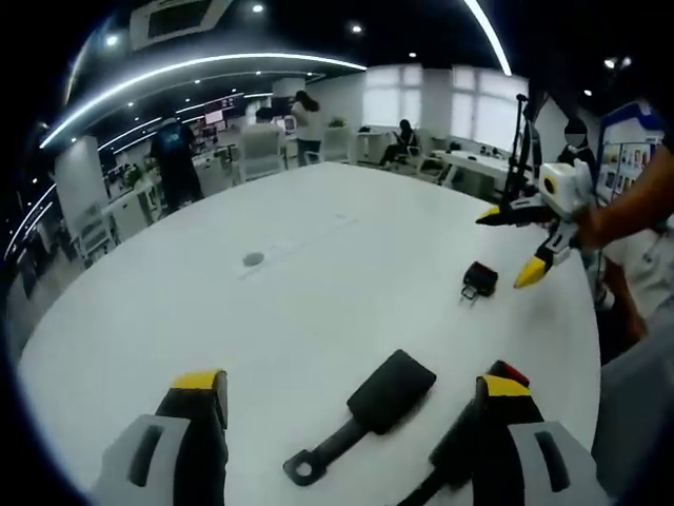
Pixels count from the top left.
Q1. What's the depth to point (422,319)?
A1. about 27.2 cm

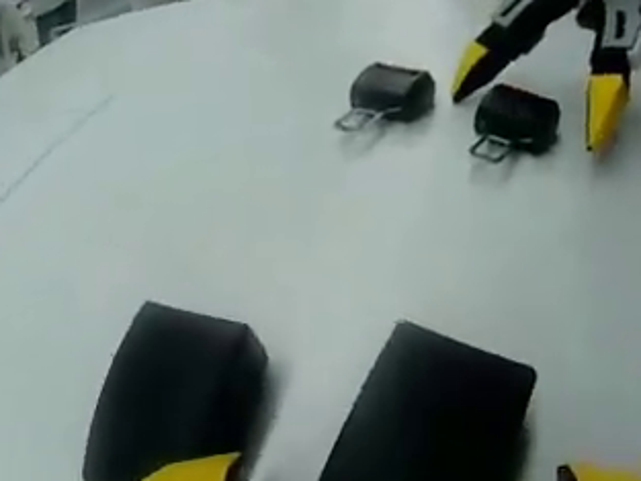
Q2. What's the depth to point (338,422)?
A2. about 14.6 cm

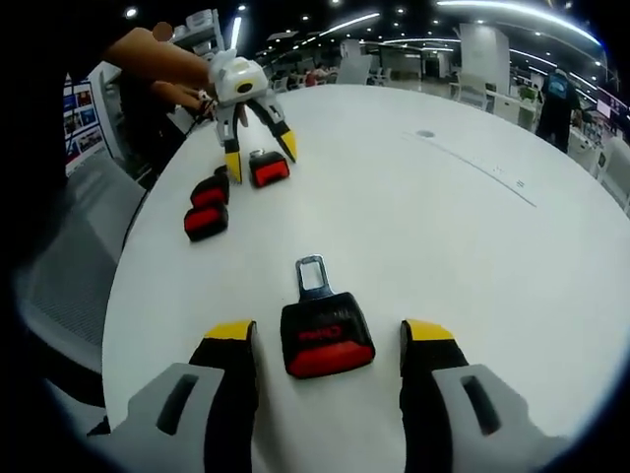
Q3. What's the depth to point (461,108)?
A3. about 60.3 cm

